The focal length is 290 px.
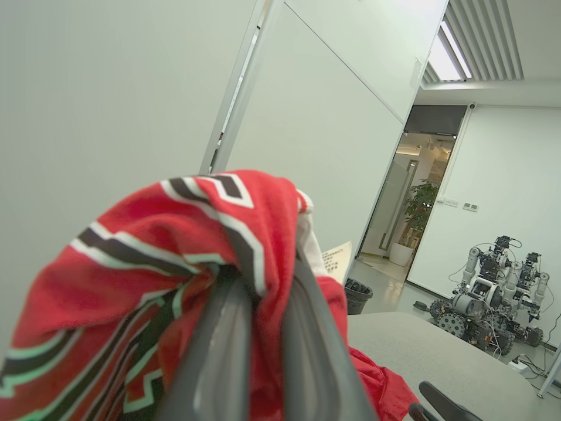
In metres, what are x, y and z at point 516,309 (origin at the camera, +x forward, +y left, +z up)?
(2.890, -2.272, -0.954)

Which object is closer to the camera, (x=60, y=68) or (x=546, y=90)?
(x=60, y=68)

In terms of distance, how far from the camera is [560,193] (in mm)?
3437

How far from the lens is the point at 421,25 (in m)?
1.44

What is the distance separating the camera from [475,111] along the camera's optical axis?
13.710 ft

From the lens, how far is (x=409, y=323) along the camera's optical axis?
1.14 m

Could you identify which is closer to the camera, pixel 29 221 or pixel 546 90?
pixel 29 221

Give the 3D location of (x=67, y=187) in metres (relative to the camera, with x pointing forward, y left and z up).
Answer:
(0.595, 0.473, 0.050)

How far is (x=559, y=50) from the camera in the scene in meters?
2.84

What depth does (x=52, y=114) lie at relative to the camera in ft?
1.76

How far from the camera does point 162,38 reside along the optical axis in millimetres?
639

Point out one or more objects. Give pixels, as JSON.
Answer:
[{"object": "striped red cloth", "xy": [145, 281]}]

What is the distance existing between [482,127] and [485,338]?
299.7 centimetres

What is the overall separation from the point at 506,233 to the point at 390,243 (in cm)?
153.5

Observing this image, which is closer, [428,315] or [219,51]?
[219,51]

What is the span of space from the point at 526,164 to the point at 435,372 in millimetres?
4063

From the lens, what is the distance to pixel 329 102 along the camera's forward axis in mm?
1112

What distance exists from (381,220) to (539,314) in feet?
7.22
